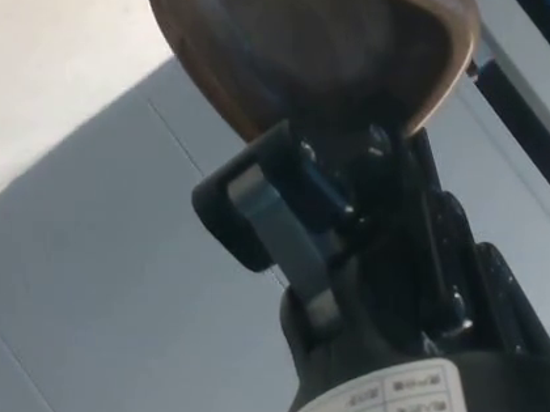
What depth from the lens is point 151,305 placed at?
1.26 metres

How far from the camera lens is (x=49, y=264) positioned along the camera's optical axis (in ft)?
4.11

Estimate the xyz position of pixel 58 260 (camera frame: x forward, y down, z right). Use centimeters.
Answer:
(125.1, 8.7, -34.2)

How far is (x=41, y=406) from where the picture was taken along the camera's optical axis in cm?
127.8

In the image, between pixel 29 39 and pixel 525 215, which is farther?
pixel 525 215

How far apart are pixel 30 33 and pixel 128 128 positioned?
2.560ft

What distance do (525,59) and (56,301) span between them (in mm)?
1136

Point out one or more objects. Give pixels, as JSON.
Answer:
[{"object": "cup", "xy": [303, 20]}]

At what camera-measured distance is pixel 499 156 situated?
131.3cm

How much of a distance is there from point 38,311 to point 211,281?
0.922 feet

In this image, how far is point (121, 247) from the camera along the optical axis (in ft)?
4.09

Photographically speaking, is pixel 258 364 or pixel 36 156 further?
pixel 258 364

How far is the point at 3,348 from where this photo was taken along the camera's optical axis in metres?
1.27

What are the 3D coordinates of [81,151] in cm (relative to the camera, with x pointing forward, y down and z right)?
(122.3, -8.4, -29.5)

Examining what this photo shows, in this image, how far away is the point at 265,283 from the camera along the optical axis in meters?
1.26

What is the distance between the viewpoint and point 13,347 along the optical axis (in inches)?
49.98

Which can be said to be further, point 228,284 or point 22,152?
point 228,284

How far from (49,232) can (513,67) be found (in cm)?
108.8
